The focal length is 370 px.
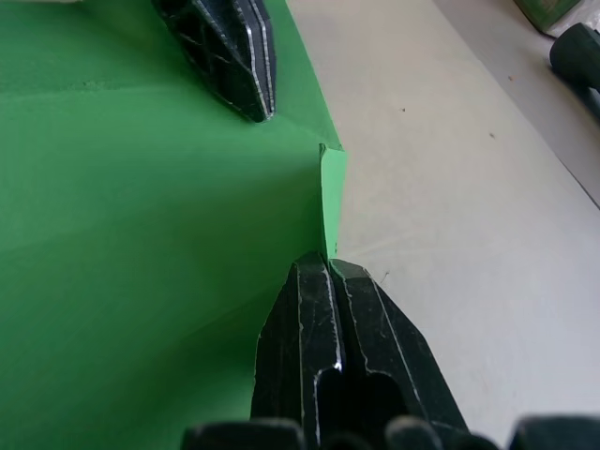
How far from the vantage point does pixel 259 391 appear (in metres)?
0.059

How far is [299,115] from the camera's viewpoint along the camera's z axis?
139mm

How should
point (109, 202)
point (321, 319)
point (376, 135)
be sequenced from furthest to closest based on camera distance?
point (376, 135)
point (109, 202)
point (321, 319)

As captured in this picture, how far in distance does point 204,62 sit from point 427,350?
0.103 metres

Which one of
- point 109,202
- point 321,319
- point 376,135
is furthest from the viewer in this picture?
point 376,135

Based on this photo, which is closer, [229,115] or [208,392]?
[208,392]

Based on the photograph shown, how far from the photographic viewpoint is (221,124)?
12.3 cm

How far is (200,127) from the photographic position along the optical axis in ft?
0.395

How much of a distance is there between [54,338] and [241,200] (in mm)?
59

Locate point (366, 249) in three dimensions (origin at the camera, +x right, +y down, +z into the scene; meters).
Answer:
(0.022, 0.009, 0.121)

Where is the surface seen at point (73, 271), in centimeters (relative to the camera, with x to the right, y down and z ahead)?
(-5.5, 1.2, 8.8)

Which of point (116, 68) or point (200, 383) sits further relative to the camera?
point (116, 68)

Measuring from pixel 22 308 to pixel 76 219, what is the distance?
2.4cm

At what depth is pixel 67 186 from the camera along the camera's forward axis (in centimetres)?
9.7

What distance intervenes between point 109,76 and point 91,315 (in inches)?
3.04

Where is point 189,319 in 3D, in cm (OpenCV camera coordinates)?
(-2.7, 2.4, 9.0)

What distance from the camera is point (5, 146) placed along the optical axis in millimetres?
95

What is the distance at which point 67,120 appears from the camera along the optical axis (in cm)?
10.5

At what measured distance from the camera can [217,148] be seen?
4.74 inches

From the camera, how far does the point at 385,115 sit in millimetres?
162

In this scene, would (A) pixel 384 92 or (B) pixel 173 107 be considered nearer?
(B) pixel 173 107

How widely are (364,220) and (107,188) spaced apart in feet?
0.263
